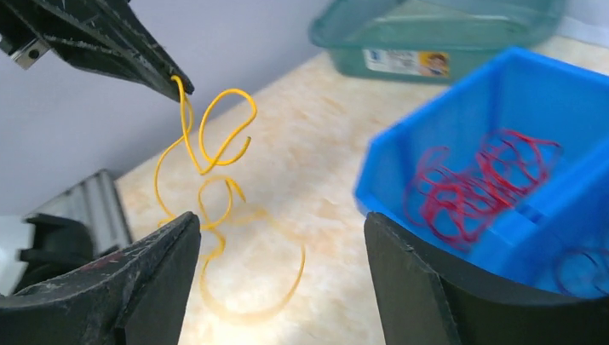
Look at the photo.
Please determine whether pixel 295,267 is closer to the camera than pixel 61,211.
Answer: Yes
what depth is pixel 163,309 at
Answer: 10.6 cm, roughly.
Between pixel 277,251 and pixel 12,326, which is at greater depth?
Answer: Pixel 277,251 is more distant.
Given pixel 140,317 and pixel 255,311, return the one farther from the camera.
Answer: Pixel 255,311 sits farther back.
how far is it pixel 163,309 to pixel 61,211
Answer: Somewhere around 63.8 cm.
